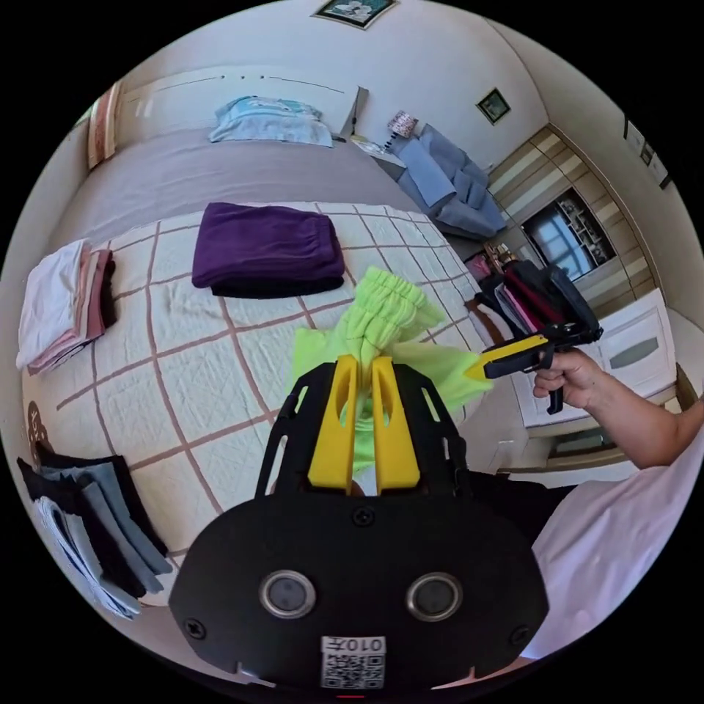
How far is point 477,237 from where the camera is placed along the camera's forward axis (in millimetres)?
2693

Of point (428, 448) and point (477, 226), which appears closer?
point (428, 448)

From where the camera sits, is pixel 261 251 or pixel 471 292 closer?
pixel 261 251

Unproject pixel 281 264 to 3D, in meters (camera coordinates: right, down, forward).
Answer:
(-0.173, -0.226, 0.444)

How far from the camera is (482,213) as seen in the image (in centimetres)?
260.8

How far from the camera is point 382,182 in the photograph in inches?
40.95

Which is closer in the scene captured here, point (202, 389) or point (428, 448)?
point (428, 448)

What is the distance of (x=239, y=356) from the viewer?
16.22 inches

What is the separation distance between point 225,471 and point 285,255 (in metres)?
0.501

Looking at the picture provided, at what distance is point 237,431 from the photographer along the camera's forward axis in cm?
36.5

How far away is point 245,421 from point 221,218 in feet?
1.797

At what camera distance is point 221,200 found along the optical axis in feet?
1.673

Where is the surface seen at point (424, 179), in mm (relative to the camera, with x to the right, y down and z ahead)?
(717, -1838, 1551)

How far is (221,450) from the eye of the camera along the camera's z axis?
13.34 inches

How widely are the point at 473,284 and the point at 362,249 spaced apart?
72.0 cm

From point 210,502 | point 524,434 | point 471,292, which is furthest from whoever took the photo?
point 524,434

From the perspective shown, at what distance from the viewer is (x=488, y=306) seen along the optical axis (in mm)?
797

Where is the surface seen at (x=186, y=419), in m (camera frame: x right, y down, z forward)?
(-0.343, 0.122, 0.327)

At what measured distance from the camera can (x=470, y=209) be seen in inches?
90.90

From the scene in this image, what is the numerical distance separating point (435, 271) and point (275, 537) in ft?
3.384

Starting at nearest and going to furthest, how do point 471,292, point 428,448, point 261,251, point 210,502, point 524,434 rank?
point 428,448 → point 210,502 → point 261,251 → point 471,292 → point 524,434

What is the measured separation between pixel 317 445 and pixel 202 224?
67.6 cm

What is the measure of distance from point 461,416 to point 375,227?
83.4cm
